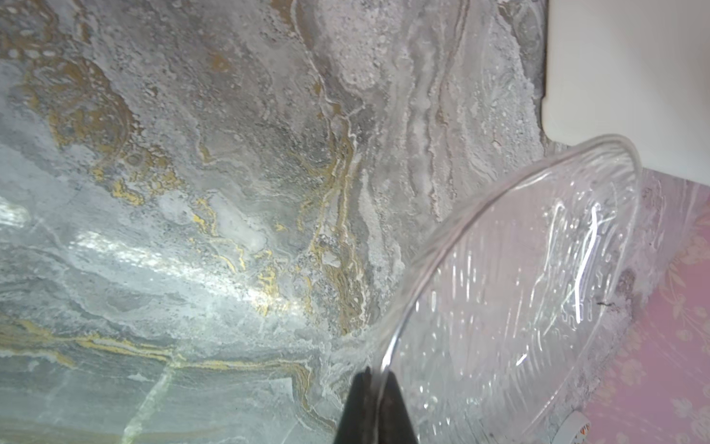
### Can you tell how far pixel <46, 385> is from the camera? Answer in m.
The depth is 0.161 metres.

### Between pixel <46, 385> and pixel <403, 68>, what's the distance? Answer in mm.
Somewhere around 231 millimetres.

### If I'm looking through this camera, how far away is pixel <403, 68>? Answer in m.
0.188 metres or so.

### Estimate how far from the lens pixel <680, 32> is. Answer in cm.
It's about 16.0 centimetres away.

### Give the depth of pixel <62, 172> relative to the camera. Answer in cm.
Roughly 13.5 centimetres from the viewpoint.

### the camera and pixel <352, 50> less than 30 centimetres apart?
yes

